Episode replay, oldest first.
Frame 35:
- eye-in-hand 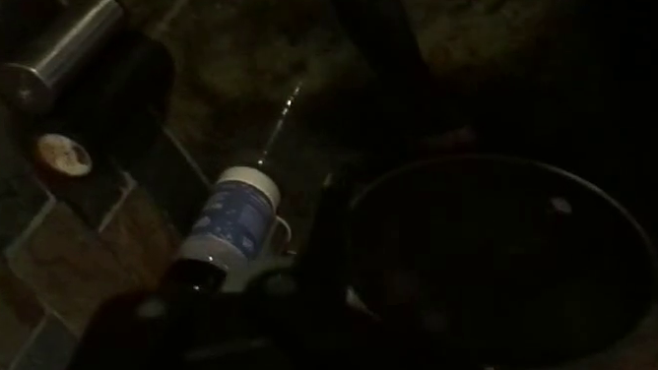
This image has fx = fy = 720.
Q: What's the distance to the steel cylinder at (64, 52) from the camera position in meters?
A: 0.397
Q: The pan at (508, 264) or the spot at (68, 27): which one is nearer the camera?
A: spot at (68, 27)
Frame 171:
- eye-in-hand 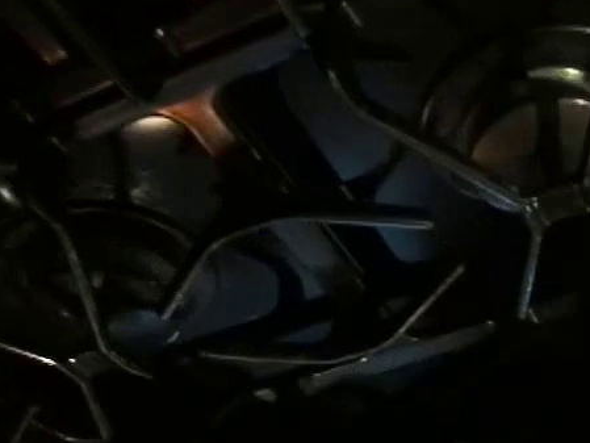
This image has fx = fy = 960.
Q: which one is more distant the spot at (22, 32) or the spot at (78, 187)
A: spot at (78, 187)
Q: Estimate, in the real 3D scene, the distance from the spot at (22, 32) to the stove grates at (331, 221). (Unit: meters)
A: 0.157
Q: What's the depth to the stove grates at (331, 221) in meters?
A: 0.445
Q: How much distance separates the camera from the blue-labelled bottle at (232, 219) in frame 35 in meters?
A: 0.468
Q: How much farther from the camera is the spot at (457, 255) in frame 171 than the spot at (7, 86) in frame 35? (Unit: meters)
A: 0.092
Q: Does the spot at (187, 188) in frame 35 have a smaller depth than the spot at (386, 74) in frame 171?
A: Nope
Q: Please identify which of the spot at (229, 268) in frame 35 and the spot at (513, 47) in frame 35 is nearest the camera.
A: spot at (513, 47) in frame 35
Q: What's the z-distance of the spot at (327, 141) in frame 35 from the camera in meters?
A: 0.473
